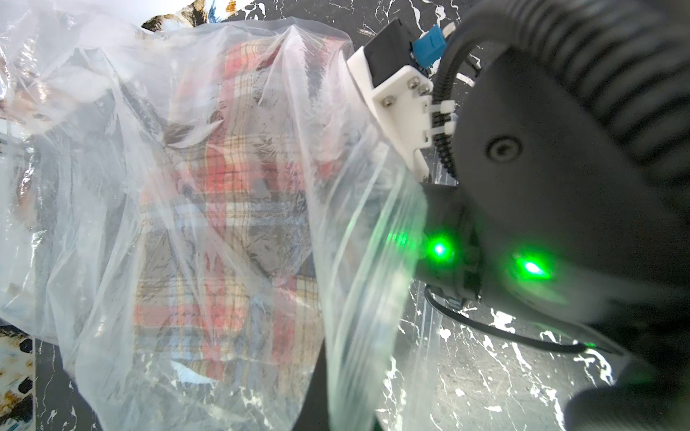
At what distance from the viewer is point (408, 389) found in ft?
0.82

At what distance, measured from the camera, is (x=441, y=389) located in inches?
9.57

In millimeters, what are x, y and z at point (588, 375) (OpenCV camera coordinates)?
(226, 140, 218)

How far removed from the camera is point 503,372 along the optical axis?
23.3 centimetres

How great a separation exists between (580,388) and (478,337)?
0.09 metres

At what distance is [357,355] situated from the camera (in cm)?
8.2

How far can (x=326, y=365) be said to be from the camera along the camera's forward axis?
76mm

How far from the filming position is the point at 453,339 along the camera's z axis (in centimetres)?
24.8

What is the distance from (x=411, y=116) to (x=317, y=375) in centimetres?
14.2

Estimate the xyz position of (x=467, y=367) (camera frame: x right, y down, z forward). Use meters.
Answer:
(0.128, 0.147, 0.241)

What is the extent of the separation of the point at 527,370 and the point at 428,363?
0.09 metres

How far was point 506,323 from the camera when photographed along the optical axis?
239 millimetres

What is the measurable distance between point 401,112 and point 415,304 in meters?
0.19

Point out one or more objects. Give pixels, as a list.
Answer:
- red plaid shirt [231,187]

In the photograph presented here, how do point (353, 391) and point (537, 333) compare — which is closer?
point (353, 391)

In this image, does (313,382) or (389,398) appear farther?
(389,398)

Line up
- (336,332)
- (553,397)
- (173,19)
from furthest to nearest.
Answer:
(173,19), (553,397), (336,332)

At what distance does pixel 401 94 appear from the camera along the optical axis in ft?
0.50
